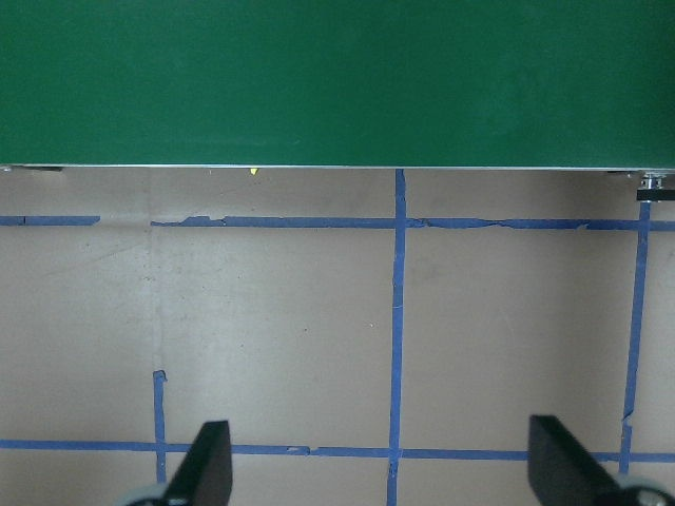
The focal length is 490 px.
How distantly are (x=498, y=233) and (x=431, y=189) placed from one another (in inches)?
3.14

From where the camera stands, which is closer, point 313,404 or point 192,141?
point 192,141

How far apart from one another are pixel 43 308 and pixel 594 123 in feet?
1.811

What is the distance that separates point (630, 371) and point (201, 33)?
51.6 centimetres

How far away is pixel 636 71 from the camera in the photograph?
39.7cm

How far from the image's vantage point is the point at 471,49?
39.4 cm

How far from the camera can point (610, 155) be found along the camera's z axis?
40.0 cm

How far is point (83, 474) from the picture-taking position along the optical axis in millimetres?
524

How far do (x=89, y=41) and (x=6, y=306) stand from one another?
290mm

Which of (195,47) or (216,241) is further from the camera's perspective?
(216,241)

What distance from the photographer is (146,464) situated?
52.1 cm

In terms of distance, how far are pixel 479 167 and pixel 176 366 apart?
14.11 inches

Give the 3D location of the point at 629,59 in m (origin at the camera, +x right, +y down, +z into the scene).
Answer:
(0.234, -0.157, 0.396)

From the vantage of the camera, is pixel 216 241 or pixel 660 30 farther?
pixel 216 241

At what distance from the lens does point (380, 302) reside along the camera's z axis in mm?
495

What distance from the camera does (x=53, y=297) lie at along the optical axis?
19.83 inches

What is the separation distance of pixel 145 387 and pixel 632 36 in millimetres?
558

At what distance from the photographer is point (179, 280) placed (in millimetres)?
498

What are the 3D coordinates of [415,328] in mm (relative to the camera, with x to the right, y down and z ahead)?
(75, 78, 497)

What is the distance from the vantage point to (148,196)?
0.490 m

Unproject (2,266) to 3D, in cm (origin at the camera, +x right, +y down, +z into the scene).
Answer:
(-35.0, 1.4, 50.2)
